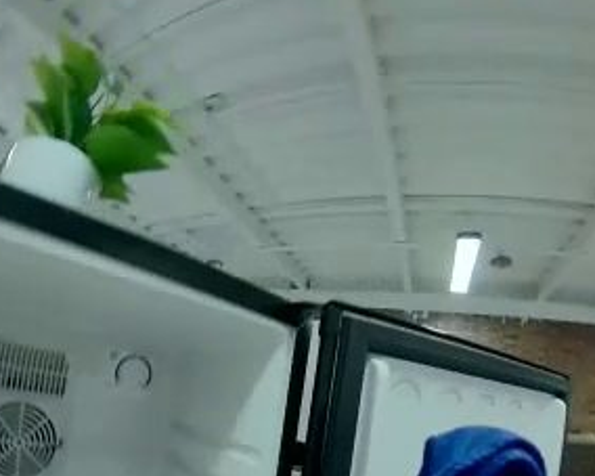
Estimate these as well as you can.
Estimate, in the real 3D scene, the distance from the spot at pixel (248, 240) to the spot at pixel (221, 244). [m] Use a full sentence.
A string stretched from the spot at pixel (248, 240) to the spot at pixel (221, 244) would measure 0.48 metres.
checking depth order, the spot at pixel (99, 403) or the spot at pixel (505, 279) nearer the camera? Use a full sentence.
Looking at the spot at pixel (99, 403) and the spot at pixel (505, 279), the camera sits closer to the spot at pixel (99, 403).
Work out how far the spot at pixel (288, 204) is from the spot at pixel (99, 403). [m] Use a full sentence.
The 3D distance between the spot at pixel (288, 204) and the spot at pixel (99, 403) comes to 2.93 metres.
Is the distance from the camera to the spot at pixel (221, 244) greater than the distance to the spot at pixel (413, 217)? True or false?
true
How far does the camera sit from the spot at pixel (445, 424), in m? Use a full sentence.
Seen from the camera, the spot at pixel (445, 424) lies at a depth of 0.25 metres.
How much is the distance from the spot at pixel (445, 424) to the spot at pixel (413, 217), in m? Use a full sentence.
A string stretched from the spot at pixel (445, 424) to the spot at pixel (413, 217) would measure 2.86 metres.
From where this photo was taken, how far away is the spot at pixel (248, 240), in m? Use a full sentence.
Along the camera's viewing axis, the spot at pixel (248, 240) is 3.64 metres out.
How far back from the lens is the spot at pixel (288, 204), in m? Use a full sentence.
From the lens, the spot at pixel (288, 204) is about 3.19 metres away.
